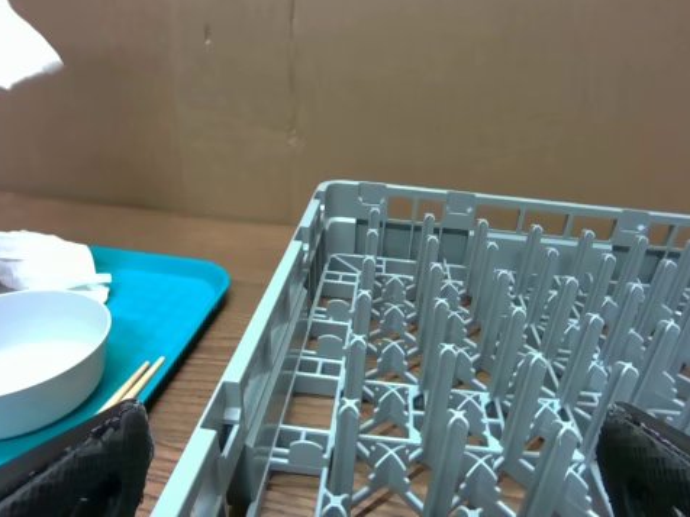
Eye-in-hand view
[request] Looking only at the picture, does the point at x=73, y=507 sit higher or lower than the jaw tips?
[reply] lower
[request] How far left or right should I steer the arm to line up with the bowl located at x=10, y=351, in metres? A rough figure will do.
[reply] 0.27 metres to the left
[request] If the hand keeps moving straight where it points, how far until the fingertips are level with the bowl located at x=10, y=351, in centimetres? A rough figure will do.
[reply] 21 centimetres
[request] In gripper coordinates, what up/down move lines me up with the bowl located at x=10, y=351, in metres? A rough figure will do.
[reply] 0.14 metres down
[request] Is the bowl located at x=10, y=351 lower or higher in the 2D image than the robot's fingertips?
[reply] higher
